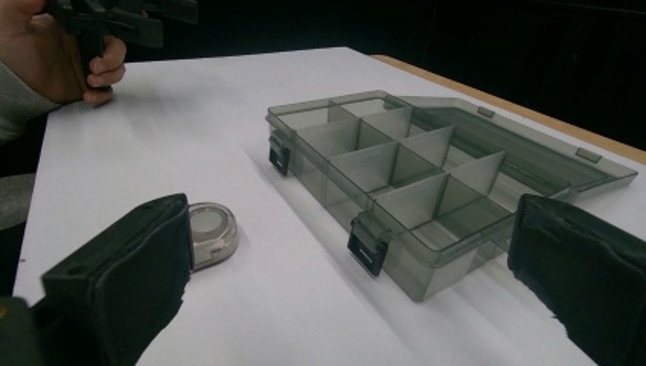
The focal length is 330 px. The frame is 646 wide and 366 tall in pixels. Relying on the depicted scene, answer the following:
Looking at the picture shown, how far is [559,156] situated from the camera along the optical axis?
1.053 feet

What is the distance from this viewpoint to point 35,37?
1.039ft

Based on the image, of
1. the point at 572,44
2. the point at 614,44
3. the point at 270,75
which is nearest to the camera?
the point at 270,75

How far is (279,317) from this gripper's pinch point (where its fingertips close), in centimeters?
9.0

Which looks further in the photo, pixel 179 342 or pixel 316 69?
pixel 316 69

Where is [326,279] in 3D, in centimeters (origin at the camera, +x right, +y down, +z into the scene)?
(0.2, 5.6, 19.1)

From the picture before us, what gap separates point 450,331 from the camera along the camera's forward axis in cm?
16.7

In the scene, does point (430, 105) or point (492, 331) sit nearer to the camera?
point (492, 331)

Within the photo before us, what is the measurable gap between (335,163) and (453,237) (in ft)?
0.306

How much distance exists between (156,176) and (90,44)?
18.5 cm

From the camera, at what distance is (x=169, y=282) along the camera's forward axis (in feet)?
0.246

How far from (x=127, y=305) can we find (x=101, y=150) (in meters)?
0.288

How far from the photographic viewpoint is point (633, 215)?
0.265m

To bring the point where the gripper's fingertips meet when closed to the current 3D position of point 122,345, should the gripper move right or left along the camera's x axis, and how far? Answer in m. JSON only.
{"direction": "left", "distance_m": 0.046}

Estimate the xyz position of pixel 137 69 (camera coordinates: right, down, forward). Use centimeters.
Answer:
(-26.8, -16.4, 47.8)

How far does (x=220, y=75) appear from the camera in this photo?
1.584 ft

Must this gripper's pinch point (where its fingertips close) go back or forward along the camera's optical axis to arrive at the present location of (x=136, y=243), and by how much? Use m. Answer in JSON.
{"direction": "back", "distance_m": 0.048}

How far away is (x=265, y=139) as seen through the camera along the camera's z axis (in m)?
0.332

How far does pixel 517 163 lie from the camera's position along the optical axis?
23.7cm

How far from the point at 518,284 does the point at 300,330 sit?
0.132 meters

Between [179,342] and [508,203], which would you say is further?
[508,203]

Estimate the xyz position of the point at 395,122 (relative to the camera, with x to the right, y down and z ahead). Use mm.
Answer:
(68, -56, 307)

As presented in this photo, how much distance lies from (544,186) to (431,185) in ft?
0.278

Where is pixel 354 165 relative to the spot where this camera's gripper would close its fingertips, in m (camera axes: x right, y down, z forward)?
(0.014, -0.019, 0.124)

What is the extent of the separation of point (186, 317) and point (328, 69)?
46.4 cm

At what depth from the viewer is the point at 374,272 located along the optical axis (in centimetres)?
18.7

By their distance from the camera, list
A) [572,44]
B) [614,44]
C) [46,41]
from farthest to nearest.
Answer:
1. [572,44]
2. [614,44]
3. [46,41]
